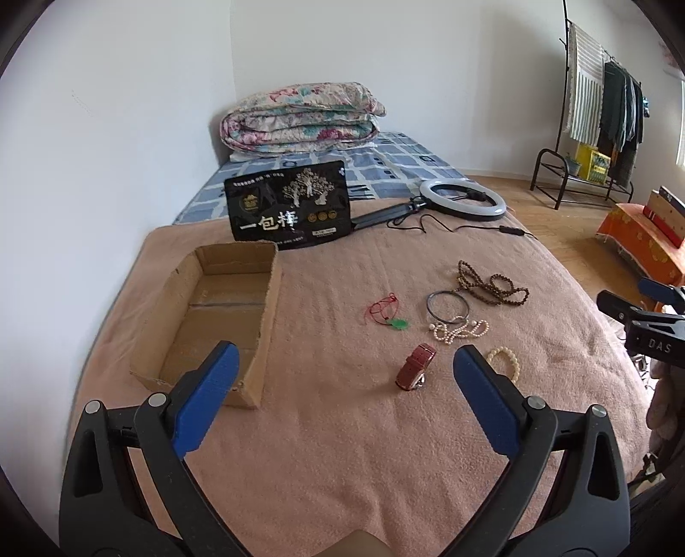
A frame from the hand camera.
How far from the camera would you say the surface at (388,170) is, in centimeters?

90.1 cm.

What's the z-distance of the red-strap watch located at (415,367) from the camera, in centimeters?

25.4 cm.

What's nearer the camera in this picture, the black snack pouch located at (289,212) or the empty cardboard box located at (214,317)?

The empty cardboard box.

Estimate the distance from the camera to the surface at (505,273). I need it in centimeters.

43.1 cm.

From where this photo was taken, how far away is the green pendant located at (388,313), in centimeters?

37.6 cm.

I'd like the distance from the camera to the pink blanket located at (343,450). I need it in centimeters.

22.9 cm.

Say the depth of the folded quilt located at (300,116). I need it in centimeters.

100.8 cm.

